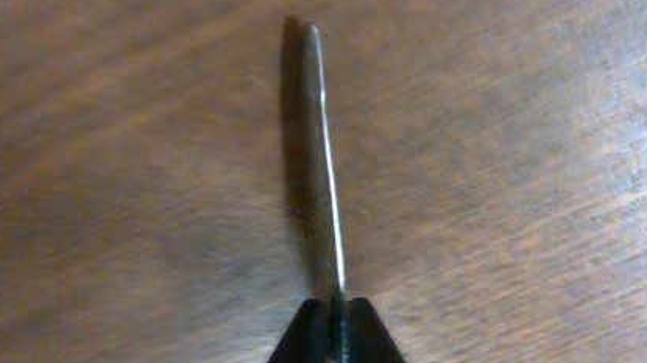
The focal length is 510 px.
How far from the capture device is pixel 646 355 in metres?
0.107

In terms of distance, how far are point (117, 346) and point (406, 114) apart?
7.8 centimetres

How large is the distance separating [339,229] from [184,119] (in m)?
0.036

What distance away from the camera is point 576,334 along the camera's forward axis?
0.106m

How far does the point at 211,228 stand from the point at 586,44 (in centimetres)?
7.8

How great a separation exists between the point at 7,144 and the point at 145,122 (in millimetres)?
28

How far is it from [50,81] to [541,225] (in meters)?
0.097

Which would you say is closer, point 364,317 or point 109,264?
point 364,317

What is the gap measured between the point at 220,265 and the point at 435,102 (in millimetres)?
54

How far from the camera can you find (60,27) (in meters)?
0.090

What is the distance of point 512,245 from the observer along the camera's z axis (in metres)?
0.100

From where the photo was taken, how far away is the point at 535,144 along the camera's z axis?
0.093 m

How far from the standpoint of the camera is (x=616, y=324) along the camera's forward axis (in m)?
0.105

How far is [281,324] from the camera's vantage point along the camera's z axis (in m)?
0.108

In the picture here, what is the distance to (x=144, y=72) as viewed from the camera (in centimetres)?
9.2

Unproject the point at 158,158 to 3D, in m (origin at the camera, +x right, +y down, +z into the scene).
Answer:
(-0.031, -0.005, 0.097)

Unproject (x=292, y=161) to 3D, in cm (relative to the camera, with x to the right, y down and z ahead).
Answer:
(-0.6, -0.4, 9.6)

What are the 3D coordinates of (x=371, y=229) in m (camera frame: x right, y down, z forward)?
(0.010, 0.009, 0.101)

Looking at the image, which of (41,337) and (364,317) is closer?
(364,317)

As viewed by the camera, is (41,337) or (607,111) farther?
(41,337)

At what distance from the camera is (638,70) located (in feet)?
0.288
